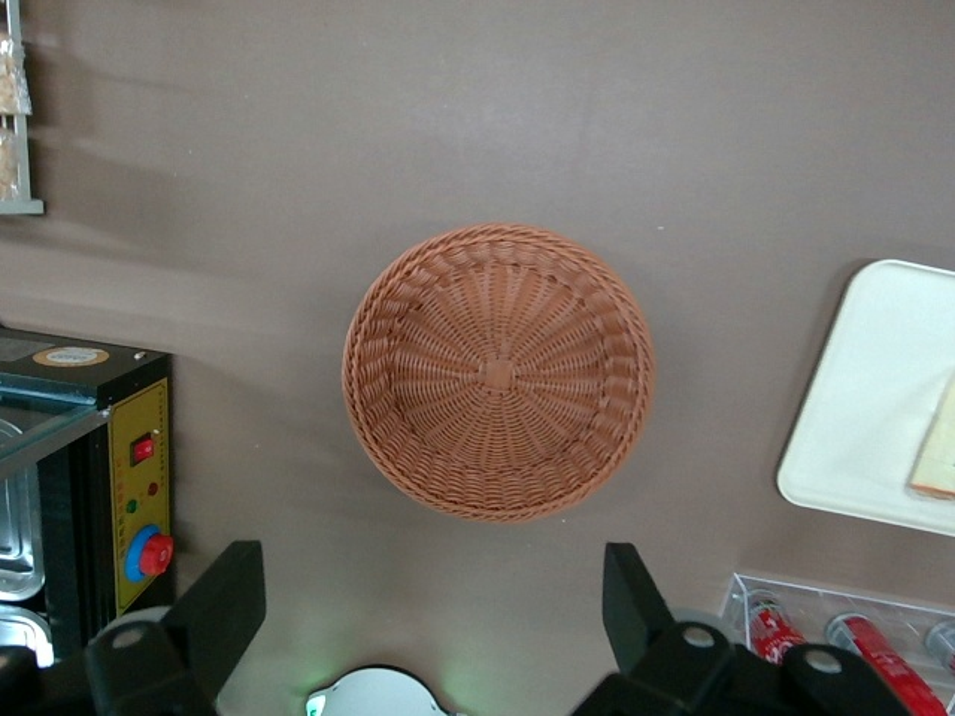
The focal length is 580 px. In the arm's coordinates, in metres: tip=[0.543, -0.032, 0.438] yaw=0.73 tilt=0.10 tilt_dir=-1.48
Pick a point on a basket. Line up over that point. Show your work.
Basket: at (499, 370)
Where the gripper would land: (491, 314)
Offset right in the image ≈ 0.007 m
Offset up in the image ≈ -0.057 m
Image right, in the arm's axes = (cos(yaw), sin(yaw)) = (cos(0.73), sin(0.73)) = (0.745, 0.667)
Image up, in the arm's axes = (-sin(yaw), cos(yaw)) = (-0.667, 0.745)
Move = offset right × image right + offset up × image up = 0.007 × (0.745, 0.667) + (-0.057) × (-0.667, 0.745) = (0.043, -0.038) m
New position = tip + move = (0.543, -0.032) + (0.043, -0.038) = (0.586, -0.070) m
Distance to move = √(0.043² + (-0.038)²) = 0.057 m
Already lined up (within 0.02 m)? 0.057 ≥ 0.02, so no
